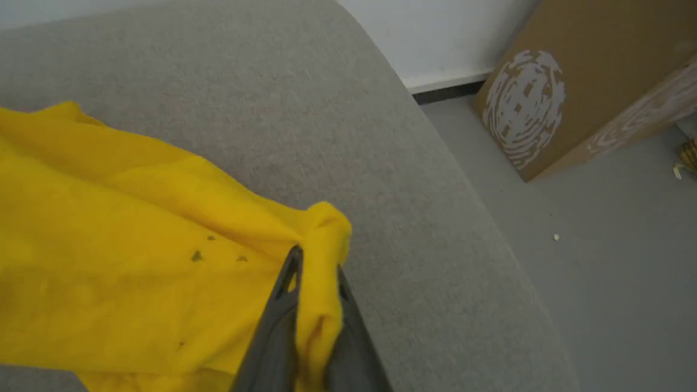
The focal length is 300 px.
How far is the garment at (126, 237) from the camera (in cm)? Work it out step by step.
Physical span ≈ 13.3 cm
Edges: (77, 374), (161, 141)
Span in pixels = √((161 − 77)² + (374 − 141)²) = 248 px
Distance = focal length × physical span ÷ span in pixels = 300 × 13.3 ÷ 248 = 16.1 cm
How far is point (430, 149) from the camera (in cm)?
23.5
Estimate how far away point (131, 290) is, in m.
0.15
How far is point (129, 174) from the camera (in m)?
0.17
